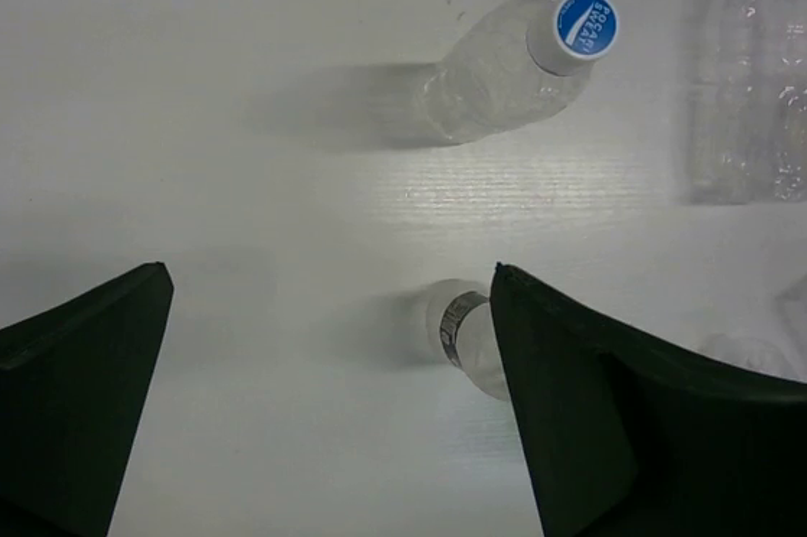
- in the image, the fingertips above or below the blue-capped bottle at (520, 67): Below.
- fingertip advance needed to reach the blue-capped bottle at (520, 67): 13.0 centimetres.
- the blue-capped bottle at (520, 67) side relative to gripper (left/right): Right.
